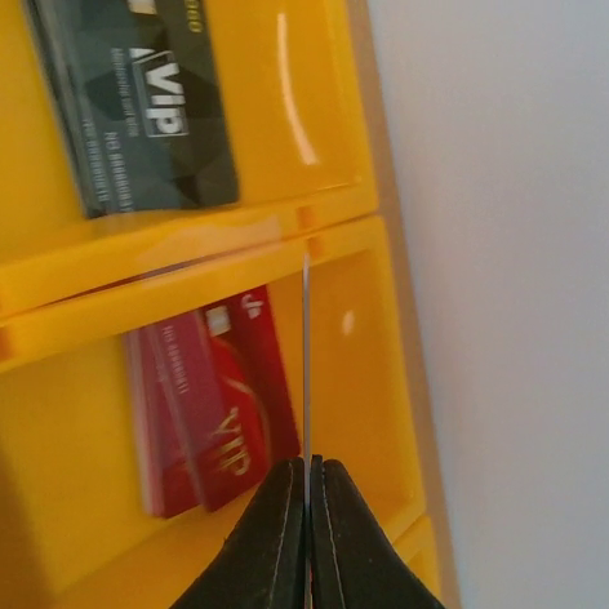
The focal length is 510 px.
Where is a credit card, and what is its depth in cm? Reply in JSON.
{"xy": [128, 65], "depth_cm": 17.4}
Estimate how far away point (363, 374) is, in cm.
19.6
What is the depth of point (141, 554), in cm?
19.0
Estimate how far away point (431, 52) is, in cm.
26.2
